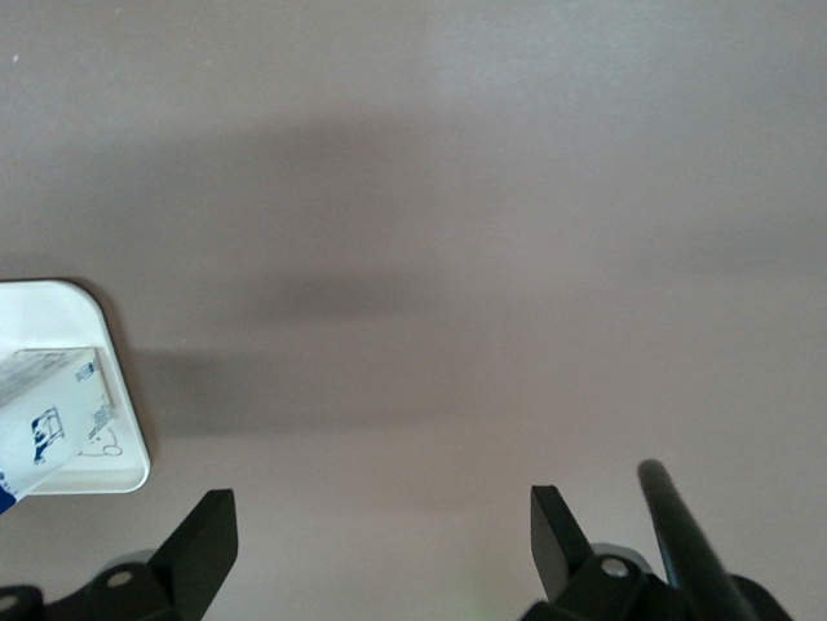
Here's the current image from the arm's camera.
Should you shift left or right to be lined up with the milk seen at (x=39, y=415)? left
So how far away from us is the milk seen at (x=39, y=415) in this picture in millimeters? 375
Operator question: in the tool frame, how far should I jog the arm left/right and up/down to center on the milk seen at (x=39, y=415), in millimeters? 273 to the left; 43 down
